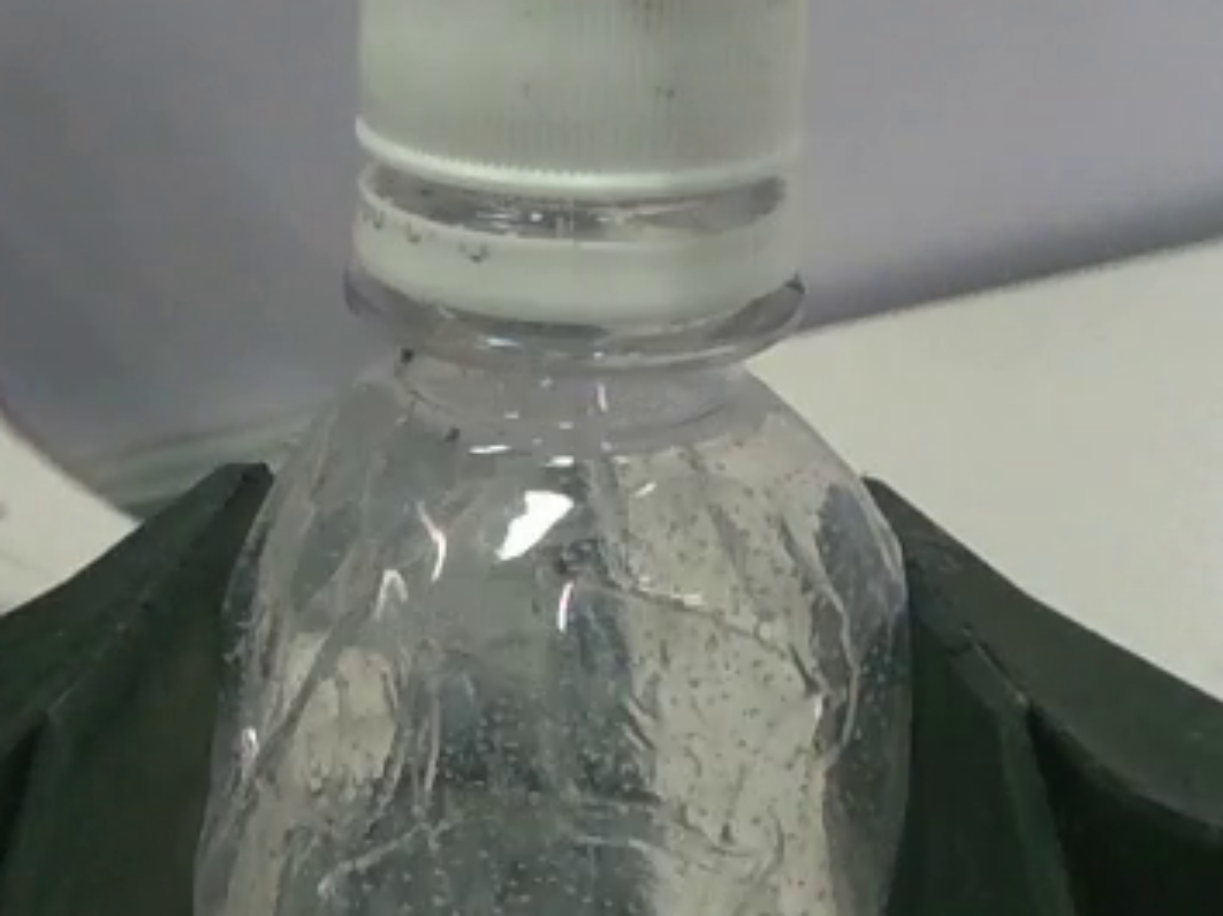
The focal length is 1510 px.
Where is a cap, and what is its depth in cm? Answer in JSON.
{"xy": [582, 25], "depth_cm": 8.8}
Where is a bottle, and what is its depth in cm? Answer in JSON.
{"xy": [551, 824], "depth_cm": 9.6}
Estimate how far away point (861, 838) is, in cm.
10.3
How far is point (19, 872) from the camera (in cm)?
7.7
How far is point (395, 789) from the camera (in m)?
0.097
